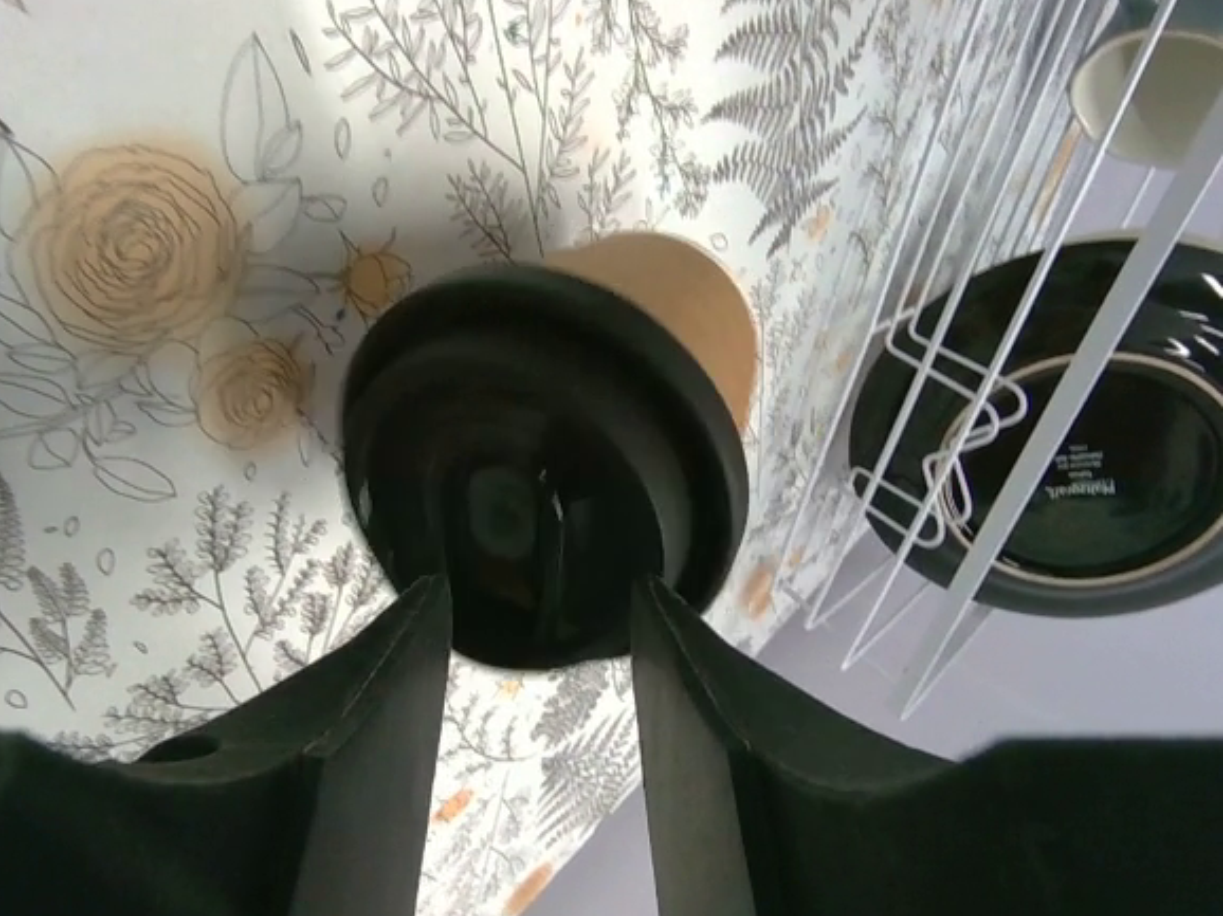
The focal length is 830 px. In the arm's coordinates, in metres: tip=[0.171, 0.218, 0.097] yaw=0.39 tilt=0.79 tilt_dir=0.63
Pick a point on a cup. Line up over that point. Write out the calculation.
Cup: at (1183, 77)
Spot straight below the gripper: (433, 512)
Error right in the picture ≈ 0.424 m
Error up in the picture ≈ 0.008 m
Picture right, in the arm's axes = (cos(yaw), sin(yaw)) = (cos(0.39), sin(0.39)) = (0.925, 0.380)
Picture up, in the arm's axes = (-sin(yaw), cos(yaw)) = (-0.380, 0.925)
Move = error right × picture right + error up × picture up = 0.424 × (0.925, 0.380) + 0.008 × (-0.380, 0.925) = (0.389, 0.169) m
New position = tip + move = (0.171, 0.218) + (0.389, 0.169) = (0.560, 0.387) m
Distance to move = √(0.389² + 0.169²) = 0.424 m
Lined up before moving (within 0.02 m)? 0.424 ≥ 0.02, so no
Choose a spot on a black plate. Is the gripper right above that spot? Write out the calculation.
Black plate: at (1118, 532)
Spot straight below the gripper: (433, 512)
Error right in the picture ≈ 0.353 m
Error up in the picture ≈ -0.181 m
Picture right, in the arm's axes = (cos(yaw), sin(yaw)) = (cos(0.39), sin(0.39)) = (0.925, 0.380)
Picture up, in the arm's axes = (-sin(yaw), cos(yaw)) = (-0.380, 0.925)
Move = error right × picture right + error up × picture up = 0.353 × (0.925, 0.380) + (-0.181) × (-0.380, 0.925) = (0.395, -0.033) m
New position = tip + move = (0.171, 0.218) + (0.395, -0.033) = (0.566, 0.185) m
Distance to move = √(0.395² + (-0.033)²) = 0.396 m
Lined up (within 0.02 m)? 0.396 ≥ 0.02, so no
